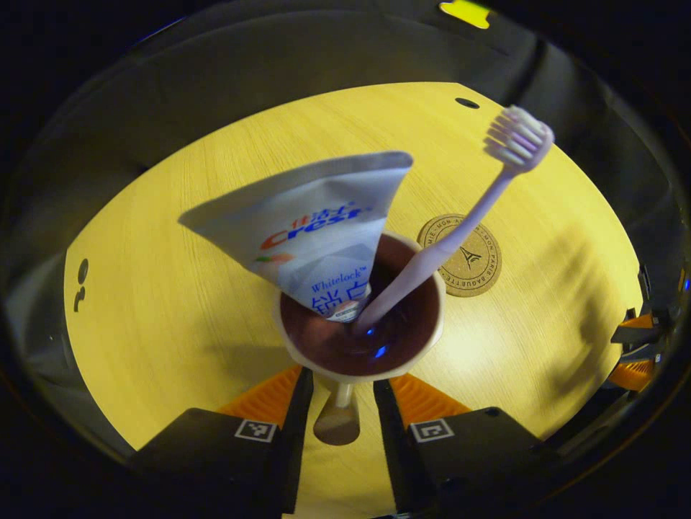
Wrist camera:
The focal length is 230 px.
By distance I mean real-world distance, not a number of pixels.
distance from the spot at 511,259 to the spot at 197,156?

45.0 centimeters.

What depth would a depth sensor at the camera report for the spot at 193,300?

19.6 centimeters.

Estimate how far the spot at 268,149 lies from the round cork coaster at pixel 479,268 in the physical scene.

30.0 centimeters.

Depth reading at the round cork coaster at pixel 479,268?

20.1 centimeters.

How far back from the lens is the spot at 197,156?

26.9 centimeters.

Depth check: is the spot at 268,149 in front of the spot at 533,289 from the camera's point of view? Answer yes or no.

No.

